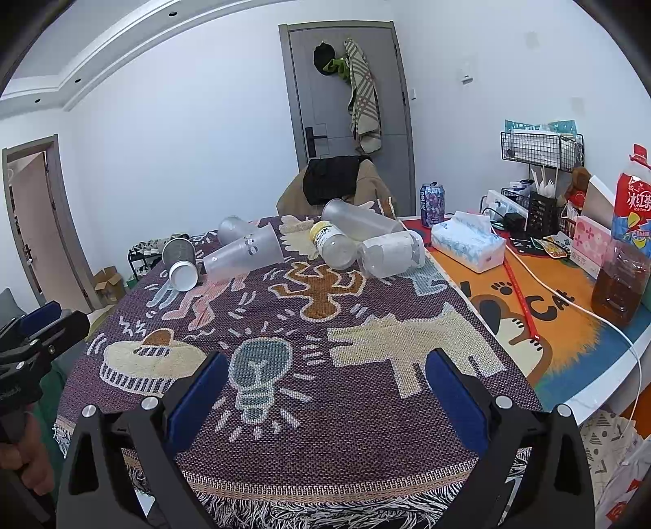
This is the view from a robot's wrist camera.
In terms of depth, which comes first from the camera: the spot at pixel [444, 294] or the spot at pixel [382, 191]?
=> the spot at pixel [444, 294]
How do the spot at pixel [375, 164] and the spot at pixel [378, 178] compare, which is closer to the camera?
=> the spot at pixel [378, 178]
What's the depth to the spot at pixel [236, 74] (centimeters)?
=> approximately 132.1 centimeters
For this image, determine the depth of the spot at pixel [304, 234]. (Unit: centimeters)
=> approximately 65.0 centimeters
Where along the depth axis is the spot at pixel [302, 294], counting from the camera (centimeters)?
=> approximately 39.8 centimeters
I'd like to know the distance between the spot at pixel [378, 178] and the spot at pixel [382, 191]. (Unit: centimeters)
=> approximately 6.4 centimeters
